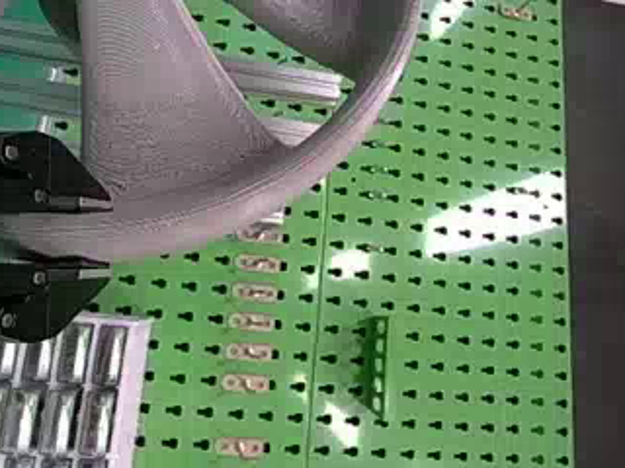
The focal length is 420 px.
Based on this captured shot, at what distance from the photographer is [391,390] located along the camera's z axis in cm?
68.0

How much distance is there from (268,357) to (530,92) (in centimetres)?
76.6

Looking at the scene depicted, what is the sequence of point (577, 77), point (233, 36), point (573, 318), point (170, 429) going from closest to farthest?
point (170, 429), point (233, 36), point (573, 318), point (577, 77)

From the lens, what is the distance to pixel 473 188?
853 mm

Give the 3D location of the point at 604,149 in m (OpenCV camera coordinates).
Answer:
(0.671, -0.196, 1.022)

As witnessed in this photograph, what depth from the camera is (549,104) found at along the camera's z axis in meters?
0.930

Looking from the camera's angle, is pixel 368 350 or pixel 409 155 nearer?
pixel 368 350

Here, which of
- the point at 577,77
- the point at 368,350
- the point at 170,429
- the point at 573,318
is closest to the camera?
the point at 170,429

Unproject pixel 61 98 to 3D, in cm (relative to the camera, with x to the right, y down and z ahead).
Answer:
(-18.3, -9.9, 29.3)

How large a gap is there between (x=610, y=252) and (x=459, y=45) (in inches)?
22.48

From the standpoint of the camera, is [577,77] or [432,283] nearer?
[432,283]

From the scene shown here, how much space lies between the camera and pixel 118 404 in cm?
50.2

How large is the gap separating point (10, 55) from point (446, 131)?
75.3 cm

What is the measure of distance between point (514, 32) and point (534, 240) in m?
0.455

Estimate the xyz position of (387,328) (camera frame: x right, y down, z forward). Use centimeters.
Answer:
(12.1, 15.5, 70.1)

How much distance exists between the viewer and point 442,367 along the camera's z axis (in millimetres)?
782

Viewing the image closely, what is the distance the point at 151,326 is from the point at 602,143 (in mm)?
1059

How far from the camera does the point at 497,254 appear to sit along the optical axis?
2.752ft

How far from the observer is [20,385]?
0.480 meters

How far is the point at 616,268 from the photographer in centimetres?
98.9

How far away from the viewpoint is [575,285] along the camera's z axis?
95.8cm

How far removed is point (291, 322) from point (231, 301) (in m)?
0.110
